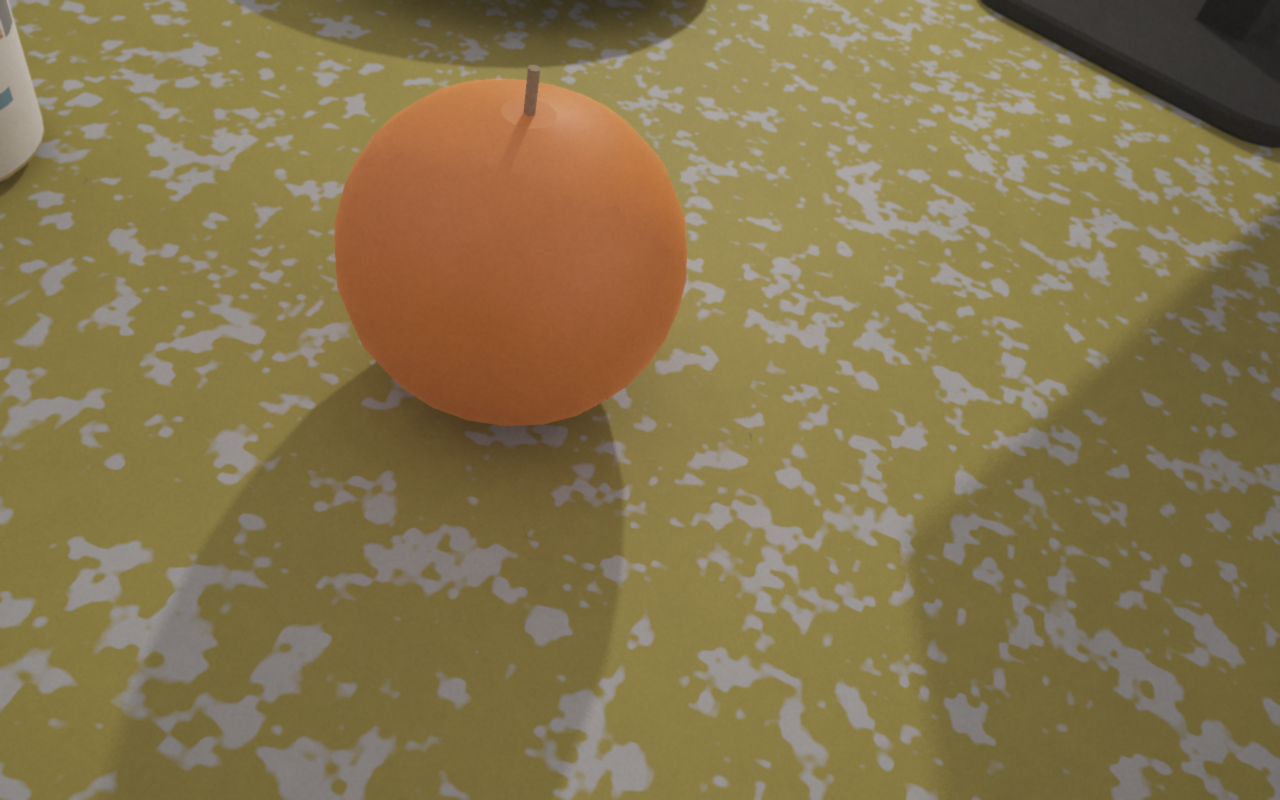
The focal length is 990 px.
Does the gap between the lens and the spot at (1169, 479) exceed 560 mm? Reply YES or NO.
NO
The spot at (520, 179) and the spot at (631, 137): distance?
34 mm
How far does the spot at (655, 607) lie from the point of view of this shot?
217 mm
